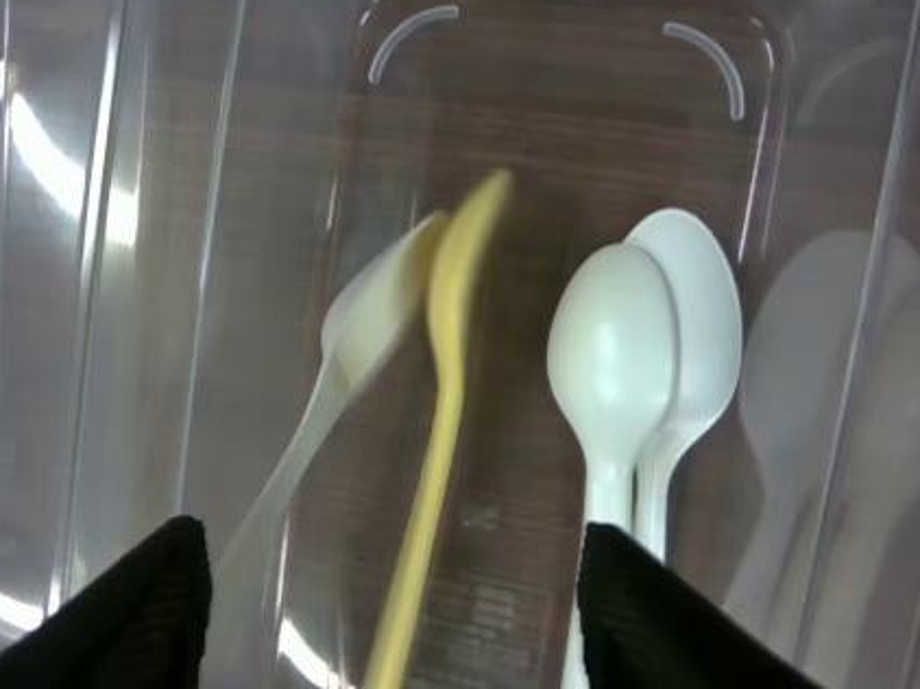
1. To move the white spoon at (x=613, y=343) closer to the middle of the picture, which way would it have to go, left or right?
Left.
2. If the photo is rotated 90 degrees clockwise, which ends up farther left: the white spoon at (x=613, y=343) or the yellow plastic spoon at (x=478, y=212)?
The white spoon.
